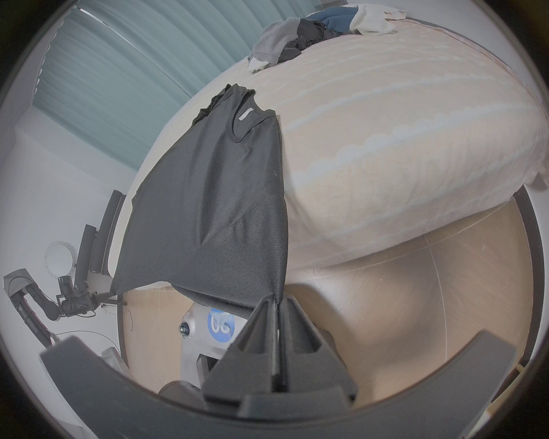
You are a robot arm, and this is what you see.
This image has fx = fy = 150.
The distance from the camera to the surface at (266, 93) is 9 in.
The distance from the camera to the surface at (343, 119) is 5 in.
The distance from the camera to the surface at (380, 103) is 4 in.
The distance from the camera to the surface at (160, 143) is 28 in.
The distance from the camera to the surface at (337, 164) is 5 in.
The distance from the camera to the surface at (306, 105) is 6 in.
